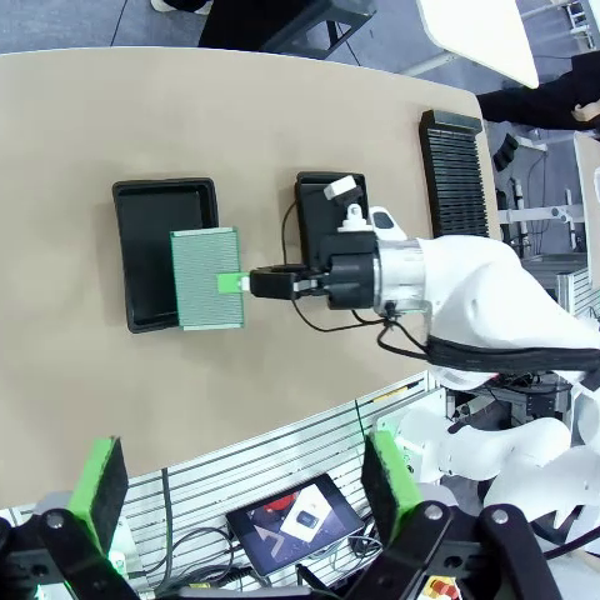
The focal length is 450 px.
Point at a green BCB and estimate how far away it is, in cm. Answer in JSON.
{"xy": [206, 276], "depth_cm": 52.6}
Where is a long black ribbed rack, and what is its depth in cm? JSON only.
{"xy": [454, 169], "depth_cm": 83.5}
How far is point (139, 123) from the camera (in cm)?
56.7
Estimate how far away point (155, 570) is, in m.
0.731
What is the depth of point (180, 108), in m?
0.591
